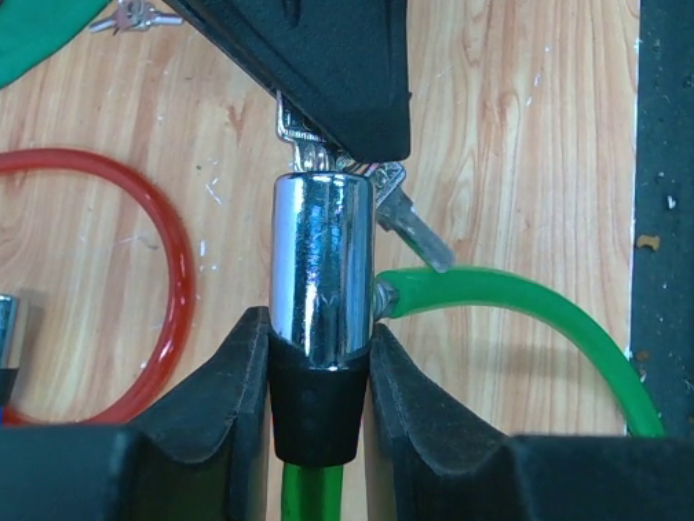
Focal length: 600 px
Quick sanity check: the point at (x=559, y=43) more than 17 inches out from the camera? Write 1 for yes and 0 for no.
0
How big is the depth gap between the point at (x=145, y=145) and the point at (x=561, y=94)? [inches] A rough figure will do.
3 inches
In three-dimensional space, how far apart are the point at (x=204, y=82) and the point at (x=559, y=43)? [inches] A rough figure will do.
8 inches
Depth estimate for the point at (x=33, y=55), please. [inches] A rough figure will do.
15 inches
